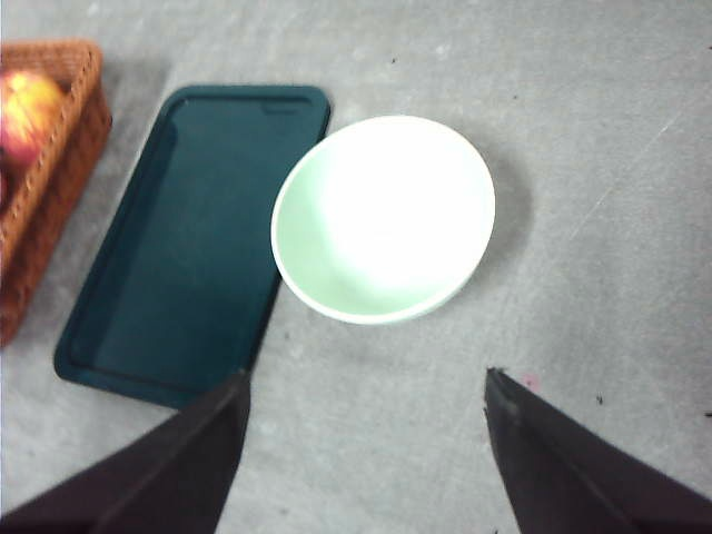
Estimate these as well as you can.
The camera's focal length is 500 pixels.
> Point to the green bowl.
(385, 219)
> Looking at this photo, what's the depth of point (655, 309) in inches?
11.4 in.
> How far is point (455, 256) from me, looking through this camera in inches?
13.2 in.
